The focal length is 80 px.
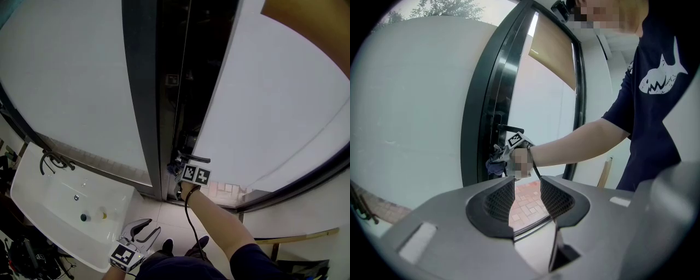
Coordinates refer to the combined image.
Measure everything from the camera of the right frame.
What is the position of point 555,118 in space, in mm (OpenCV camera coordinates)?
(220, -147, 589)

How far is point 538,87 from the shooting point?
46.4 cm

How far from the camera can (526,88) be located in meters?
0.422

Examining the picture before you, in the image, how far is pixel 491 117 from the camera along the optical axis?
312 millimetres

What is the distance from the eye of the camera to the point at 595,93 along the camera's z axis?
68.8 cm

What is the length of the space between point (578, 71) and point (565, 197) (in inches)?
48.75

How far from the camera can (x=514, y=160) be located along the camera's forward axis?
0.909 ft

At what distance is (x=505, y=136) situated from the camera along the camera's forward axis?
15.48 inches

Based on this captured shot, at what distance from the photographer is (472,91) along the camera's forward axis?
24.2cm

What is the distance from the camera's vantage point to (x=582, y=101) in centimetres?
75.5

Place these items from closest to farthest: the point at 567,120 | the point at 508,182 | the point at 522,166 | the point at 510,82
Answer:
1. the point at 508,182
2. the point at 522,166
3. the point at 510,82
4. the point at 567,120

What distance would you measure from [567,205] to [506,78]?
0.454 m

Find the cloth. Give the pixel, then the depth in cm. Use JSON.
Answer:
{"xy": [496, 165], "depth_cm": 32.5}

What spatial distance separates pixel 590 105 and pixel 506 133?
0.950 metres

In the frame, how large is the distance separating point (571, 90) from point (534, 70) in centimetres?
46.3

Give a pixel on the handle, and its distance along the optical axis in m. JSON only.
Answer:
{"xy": [508, 129], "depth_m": 0.341}

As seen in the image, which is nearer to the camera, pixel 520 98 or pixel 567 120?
pixel 520 98

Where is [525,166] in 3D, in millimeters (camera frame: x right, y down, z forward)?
(-4, 90, 261)
